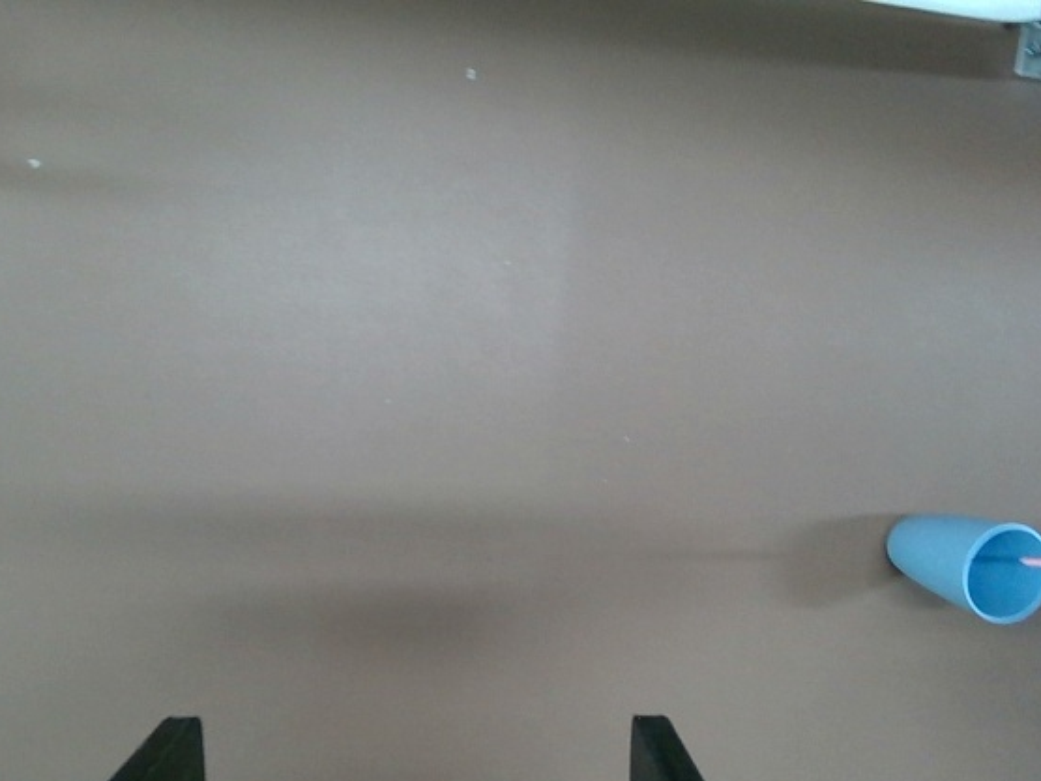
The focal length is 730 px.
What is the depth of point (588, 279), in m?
0.587
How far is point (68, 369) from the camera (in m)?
0.547
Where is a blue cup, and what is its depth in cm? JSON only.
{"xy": [959, 557], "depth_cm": 56.5}
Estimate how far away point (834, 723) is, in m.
0.681
